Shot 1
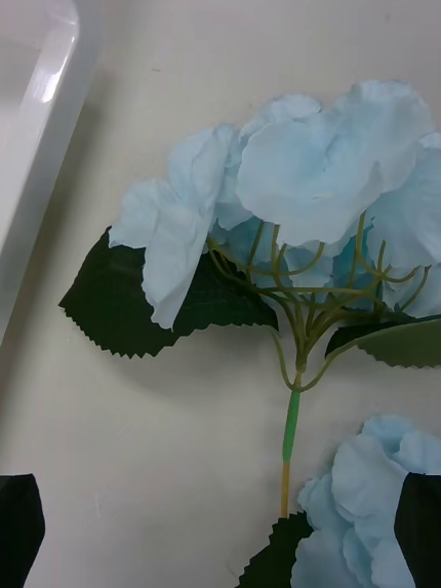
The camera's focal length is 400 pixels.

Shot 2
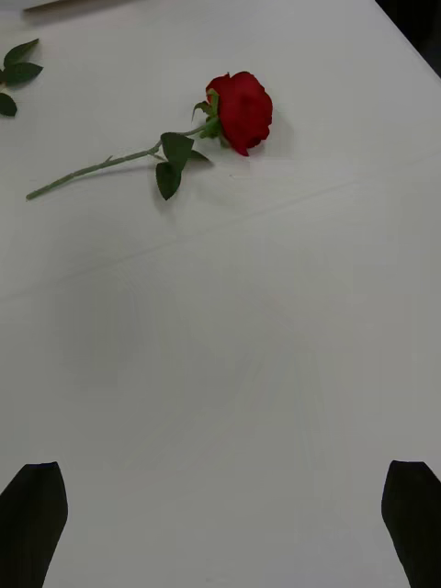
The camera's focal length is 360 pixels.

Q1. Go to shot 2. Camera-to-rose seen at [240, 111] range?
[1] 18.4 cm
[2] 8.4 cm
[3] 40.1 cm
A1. [3]

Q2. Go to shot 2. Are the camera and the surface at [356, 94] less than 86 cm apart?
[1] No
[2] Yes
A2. [2]

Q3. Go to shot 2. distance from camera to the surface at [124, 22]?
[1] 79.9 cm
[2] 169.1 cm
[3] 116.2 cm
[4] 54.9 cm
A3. [4]

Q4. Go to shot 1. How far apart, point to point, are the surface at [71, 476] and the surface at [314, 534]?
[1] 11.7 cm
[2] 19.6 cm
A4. [1]

